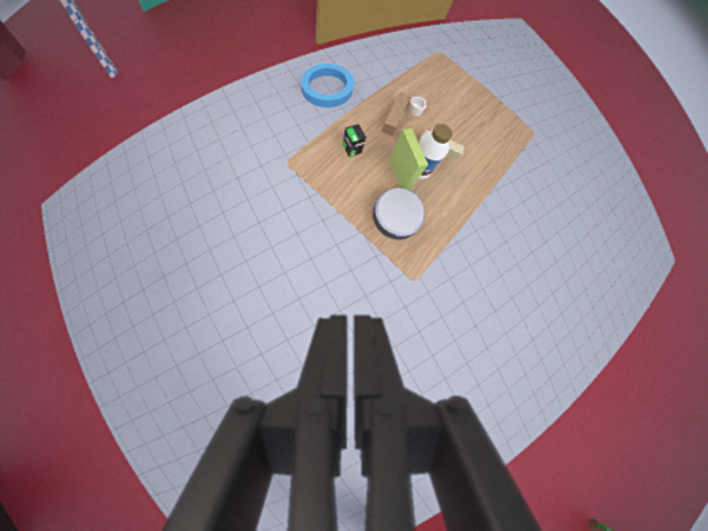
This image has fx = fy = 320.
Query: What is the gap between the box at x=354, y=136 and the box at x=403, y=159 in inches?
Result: 2.0
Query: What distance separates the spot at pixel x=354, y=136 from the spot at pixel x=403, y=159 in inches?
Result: 3.5
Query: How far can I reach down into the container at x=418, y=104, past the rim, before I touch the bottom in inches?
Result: 0.8
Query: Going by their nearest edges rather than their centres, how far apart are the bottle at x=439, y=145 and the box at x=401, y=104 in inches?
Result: 2.1
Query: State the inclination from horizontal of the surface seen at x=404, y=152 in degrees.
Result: 89
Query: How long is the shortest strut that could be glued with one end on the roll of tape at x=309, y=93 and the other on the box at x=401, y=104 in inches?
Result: 3.4
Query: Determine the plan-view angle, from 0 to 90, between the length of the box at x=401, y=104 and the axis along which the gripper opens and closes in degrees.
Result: 67
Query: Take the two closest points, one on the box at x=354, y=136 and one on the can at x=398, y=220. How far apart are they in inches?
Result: 3.6
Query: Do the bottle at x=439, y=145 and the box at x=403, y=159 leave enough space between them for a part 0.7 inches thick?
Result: No
